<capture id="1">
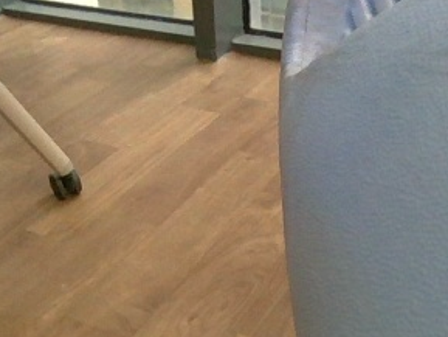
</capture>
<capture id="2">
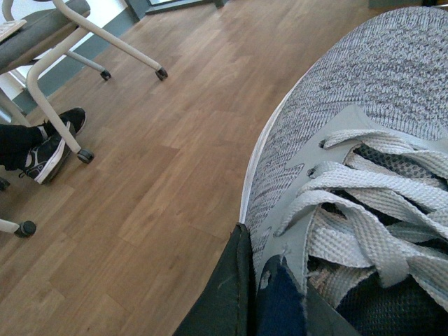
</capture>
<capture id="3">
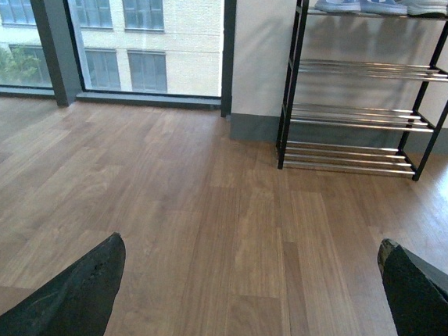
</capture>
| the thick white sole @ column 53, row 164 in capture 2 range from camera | 1061 millimetres |
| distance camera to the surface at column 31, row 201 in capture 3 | 911 millimetres |
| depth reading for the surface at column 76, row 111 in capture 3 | 1543 millimetres |
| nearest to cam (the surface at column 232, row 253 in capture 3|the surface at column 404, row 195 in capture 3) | the surface at column 232, row 253 in capture 3 |
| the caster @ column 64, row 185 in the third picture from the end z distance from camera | 1092 millimetres |
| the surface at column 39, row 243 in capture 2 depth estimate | 958 millimetres |
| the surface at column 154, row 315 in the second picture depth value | 622 millimetres |
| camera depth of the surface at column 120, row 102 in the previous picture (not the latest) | 1432 millimetres |
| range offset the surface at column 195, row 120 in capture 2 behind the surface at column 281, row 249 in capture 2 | 971 millimetres |
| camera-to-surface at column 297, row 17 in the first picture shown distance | 85 millimetres |
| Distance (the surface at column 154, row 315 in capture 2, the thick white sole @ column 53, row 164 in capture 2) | 750 millimetres |
